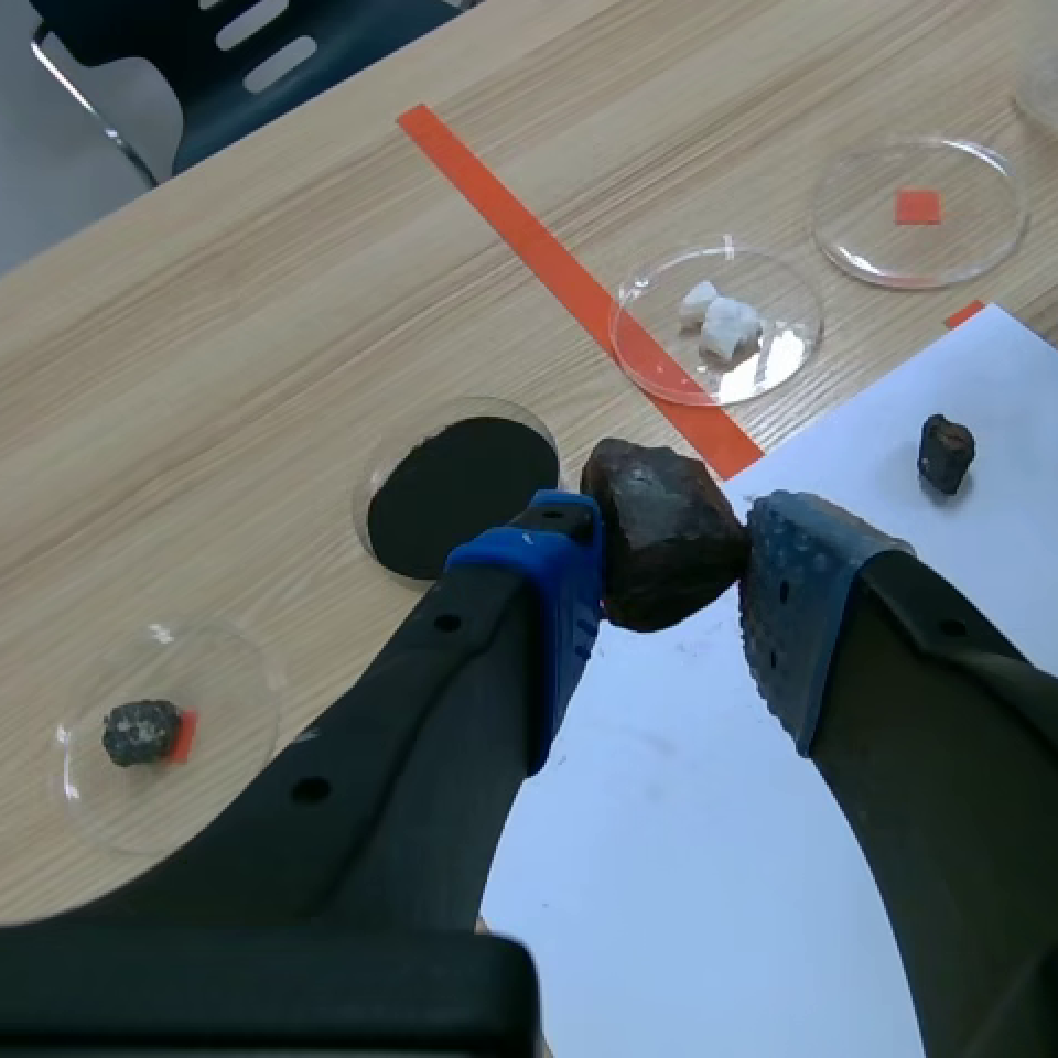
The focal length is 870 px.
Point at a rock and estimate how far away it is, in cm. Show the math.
Position in the image: (948, 446)
Endpoints: (928, 480), (957, 423)
Apparent span = sqrt((957 - 928)**2 + (480 - 423)**2) = 64 px
Physical span ~ 2.3 cm
Distance from the camera = focal length * physical span / apparent span = 870 * 2.3 / 64 = 31.3 cm
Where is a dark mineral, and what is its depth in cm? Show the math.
Position in the image: (139, 728)
Endpoints: (138, 701), (147, 764)
Apparent span = sqrt((147 - 138)**2 + (764 - 701)**2) = 64 px
Physical span ~ 2.4 cm
Distance from the camera = focal length * physical span / apparent span = 870 * 2.4 / 64 = 32.6 cm
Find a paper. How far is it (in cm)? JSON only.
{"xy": [684, 882], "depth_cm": 27.3}
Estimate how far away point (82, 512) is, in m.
0.401
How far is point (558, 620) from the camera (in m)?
0.116
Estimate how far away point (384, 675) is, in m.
0.091
